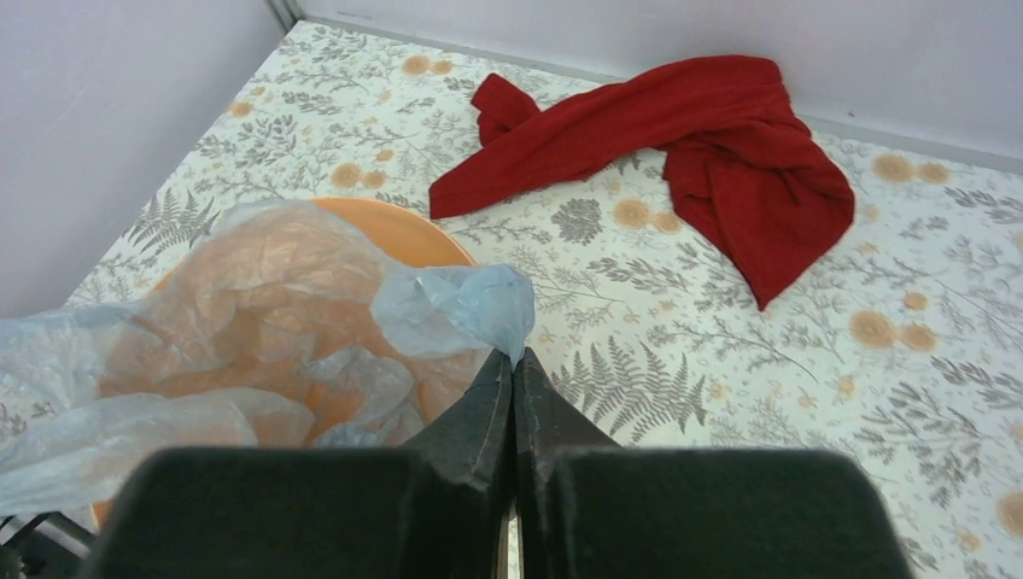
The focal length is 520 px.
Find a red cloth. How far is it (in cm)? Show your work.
Position in the image: (713, 158)
Endpoints: (472, 103), (854, 209)
Size in the image = √((854 - 472)² + (209 - 103)²) = 396 px
Real size ≈ 42.3 cm
Distance = focal length × real size / size in the image = 520 × 42.3 / 396 = 55.5 cm
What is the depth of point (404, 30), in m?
0.758
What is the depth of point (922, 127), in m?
0.575
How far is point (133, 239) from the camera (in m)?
0.657
